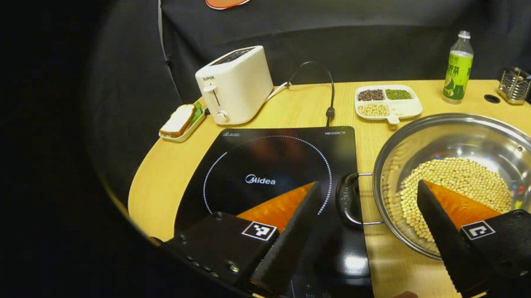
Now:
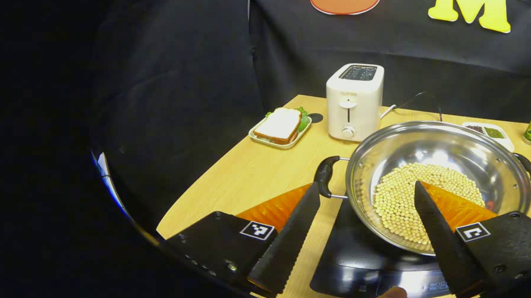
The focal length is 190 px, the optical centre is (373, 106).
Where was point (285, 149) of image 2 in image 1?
[181, 142]
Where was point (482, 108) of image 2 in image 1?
[397, 70]
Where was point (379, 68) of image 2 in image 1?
[257, 48]
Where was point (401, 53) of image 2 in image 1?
[292, 29]
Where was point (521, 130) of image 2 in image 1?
[440, 87]
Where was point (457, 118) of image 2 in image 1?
[354, 84]
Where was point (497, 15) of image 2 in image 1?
out of view
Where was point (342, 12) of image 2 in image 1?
[232, 4]
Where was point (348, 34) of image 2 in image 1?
[240, 23]
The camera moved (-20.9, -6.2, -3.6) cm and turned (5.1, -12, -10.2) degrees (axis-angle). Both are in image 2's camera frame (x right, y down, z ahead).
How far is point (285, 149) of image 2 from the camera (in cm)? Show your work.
Same point in image 1: (181, 142)
Lens distortion: too large to triangulate
Depth by eye ≈ 39.0 cm
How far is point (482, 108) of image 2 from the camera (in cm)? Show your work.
Same point in image 1: (397, 70)
Lens distortion: too large to triangulate
Depth by eye ≈ 70.8 cm
